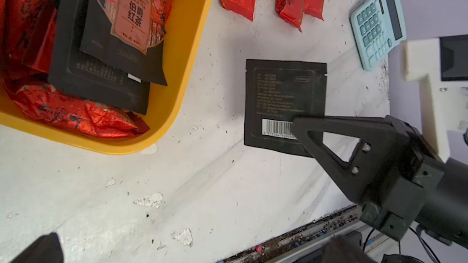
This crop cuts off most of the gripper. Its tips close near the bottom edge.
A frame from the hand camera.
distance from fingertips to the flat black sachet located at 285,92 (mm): 214
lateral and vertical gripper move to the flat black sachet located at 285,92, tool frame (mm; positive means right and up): 89, -40
